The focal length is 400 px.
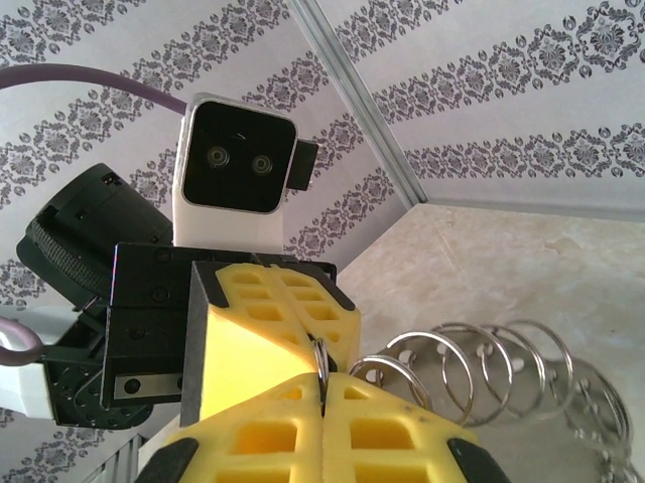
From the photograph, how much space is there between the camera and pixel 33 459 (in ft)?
2.18

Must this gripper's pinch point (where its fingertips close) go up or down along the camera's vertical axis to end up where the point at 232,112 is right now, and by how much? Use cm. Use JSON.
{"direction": "up", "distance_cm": 8.7}

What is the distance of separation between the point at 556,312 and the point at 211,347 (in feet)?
1.39

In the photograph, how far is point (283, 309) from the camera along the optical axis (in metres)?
0.12

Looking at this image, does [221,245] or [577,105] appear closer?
[221,245]

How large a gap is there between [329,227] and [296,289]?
68.9 centimetres

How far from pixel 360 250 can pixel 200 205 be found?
70.9 cm

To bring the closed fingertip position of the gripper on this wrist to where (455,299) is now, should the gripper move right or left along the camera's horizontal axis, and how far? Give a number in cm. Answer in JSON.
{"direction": "right", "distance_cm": 17.7}

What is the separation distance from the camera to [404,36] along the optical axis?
61.0cm

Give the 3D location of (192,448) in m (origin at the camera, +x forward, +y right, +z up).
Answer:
(0.061, -0.020, -0.032)

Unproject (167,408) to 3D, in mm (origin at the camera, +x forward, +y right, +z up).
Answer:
(736, -290, -304)

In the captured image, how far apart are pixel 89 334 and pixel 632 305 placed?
46.4 cm

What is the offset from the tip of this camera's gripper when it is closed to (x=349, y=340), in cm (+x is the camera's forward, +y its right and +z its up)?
(2.0, 0.7, 0.8)

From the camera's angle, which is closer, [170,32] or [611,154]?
[611,154]

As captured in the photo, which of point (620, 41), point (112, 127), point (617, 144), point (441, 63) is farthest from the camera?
point (112, 127)

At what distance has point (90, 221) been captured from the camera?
0.667 feet

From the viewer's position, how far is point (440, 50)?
0.57 metres

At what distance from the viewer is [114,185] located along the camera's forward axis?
21.8 cm

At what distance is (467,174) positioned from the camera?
0.71 metres

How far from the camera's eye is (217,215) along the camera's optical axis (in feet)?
0.54

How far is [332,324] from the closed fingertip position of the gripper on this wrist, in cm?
2.9

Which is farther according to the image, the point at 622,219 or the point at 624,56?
the point at 622,219

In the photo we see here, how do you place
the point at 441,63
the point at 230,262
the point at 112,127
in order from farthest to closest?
the point at 112,127 → the point at 441,63 → the point at 230,262

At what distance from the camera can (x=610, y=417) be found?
1.038 ft

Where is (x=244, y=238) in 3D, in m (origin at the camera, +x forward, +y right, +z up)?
(0.169, -0.033, 0.003)

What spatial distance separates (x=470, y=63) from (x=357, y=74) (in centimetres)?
27.1

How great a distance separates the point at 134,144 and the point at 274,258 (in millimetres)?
605
